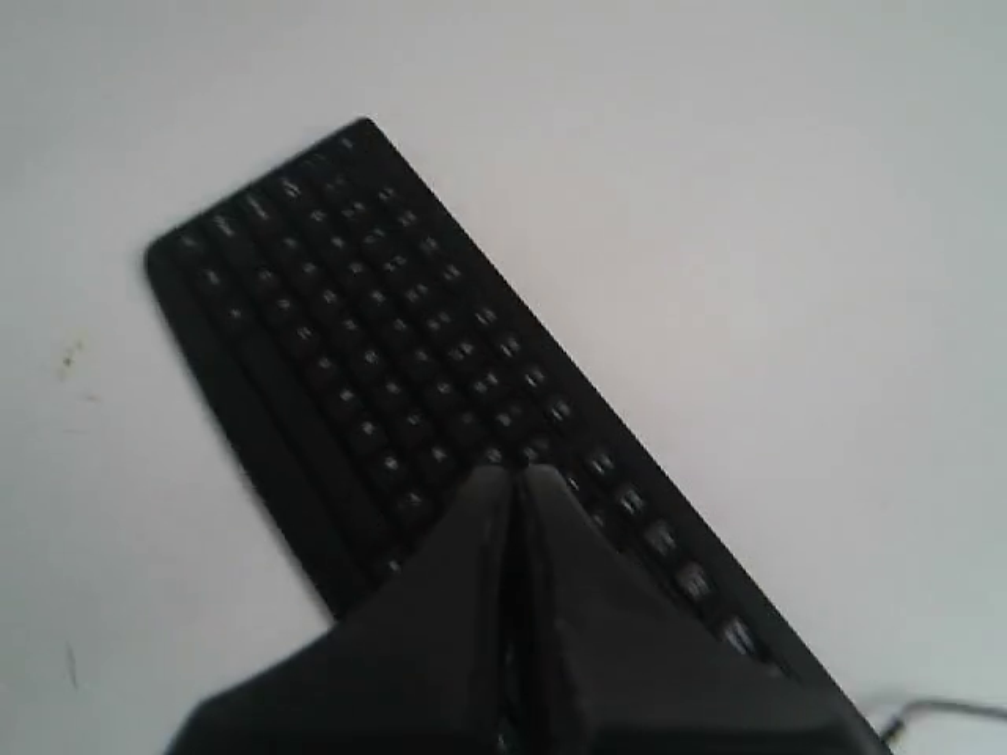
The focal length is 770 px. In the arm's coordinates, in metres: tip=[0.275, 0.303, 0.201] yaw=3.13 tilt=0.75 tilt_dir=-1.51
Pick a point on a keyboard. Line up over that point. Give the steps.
Keyboard: at (368, 362)
Going straight down, the gripper lands at: (527, 629)
Offset right in the image ≈ -0.071 m
Offset up in the image ≈ 0.112 m
Image right, in the arm's axes = (cos(yaw), sin(yaw)) = (cos(3.13), sin(3.13)) = (-1.000, 0.012)
Image up, in the arm's axes = (-sin(yaw), cos(yaw)) = (-0.012, -1.000)
Move = offset right · image right + offset up · image up = -0.071 · (-1.000, 0.012) + 0.112 · (-0.012, -1.000) = (0.070, -0.113) m
Goal = tip + move = (0.275, 0.303) + (0.070, -0.113) = (0.345, 0.190) m
Distance to move = √(0.070² + (-0.113)²) = 0.133 m
Lined up before moving (within 0.02 m)? 0.133 ≥ 0.02, so no
